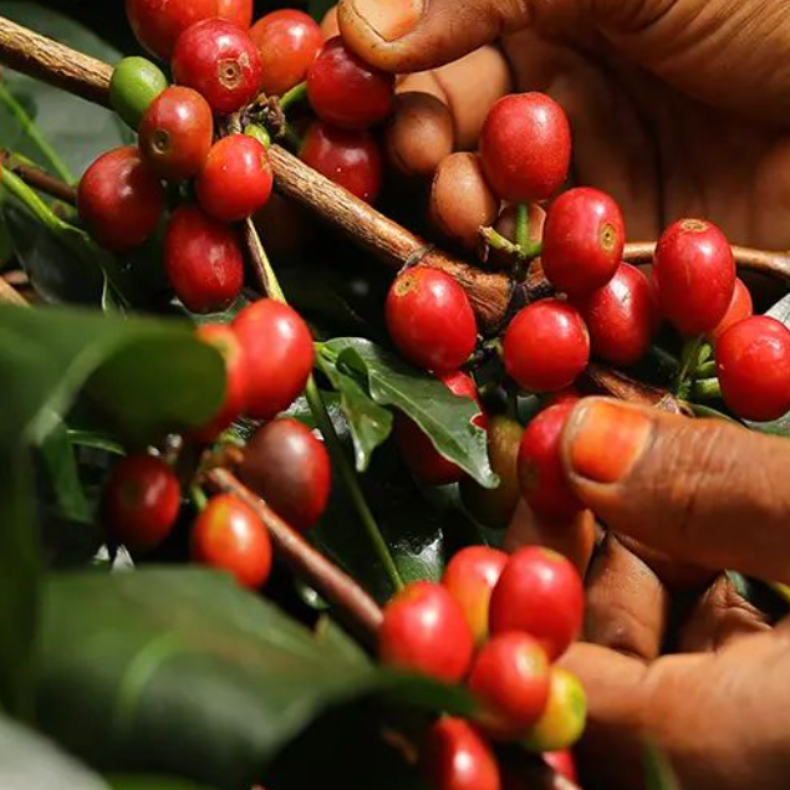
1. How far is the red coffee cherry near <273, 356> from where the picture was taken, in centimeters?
36.4 cm or so.
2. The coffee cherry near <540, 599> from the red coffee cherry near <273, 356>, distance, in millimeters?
I'd say 52 mm.
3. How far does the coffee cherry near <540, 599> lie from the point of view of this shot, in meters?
It's 0.361 m away.
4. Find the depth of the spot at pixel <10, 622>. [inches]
It's 12.5 in away.
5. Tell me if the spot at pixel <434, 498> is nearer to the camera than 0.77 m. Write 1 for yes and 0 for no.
1
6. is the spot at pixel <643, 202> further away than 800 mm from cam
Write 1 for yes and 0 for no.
0
